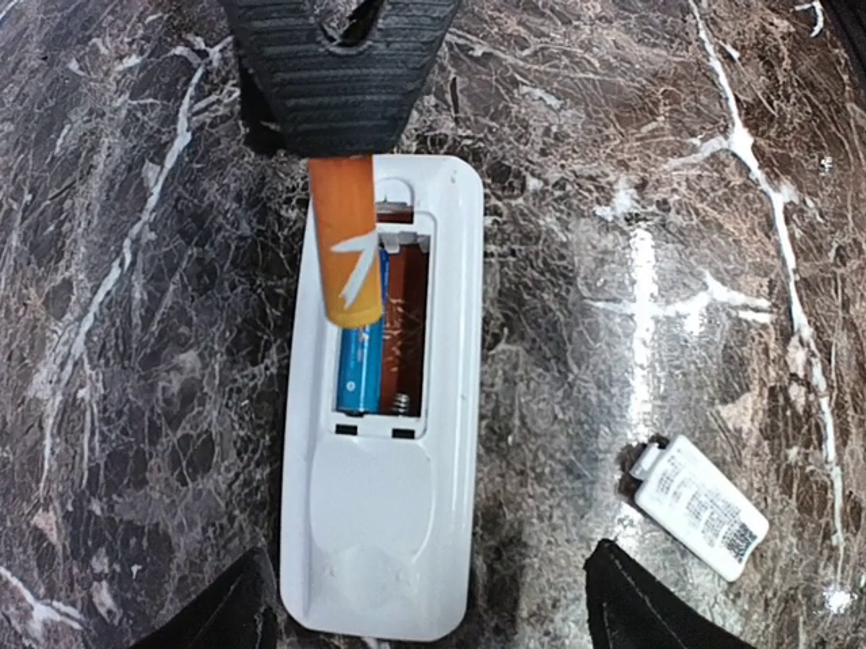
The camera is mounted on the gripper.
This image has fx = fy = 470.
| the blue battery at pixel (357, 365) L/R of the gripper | left |
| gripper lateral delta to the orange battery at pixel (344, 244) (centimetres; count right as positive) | -1.4 |
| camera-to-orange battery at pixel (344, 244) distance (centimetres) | 6.9 |
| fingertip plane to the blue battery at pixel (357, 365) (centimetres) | 3.6 |
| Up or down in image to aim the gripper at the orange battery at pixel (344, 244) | up |
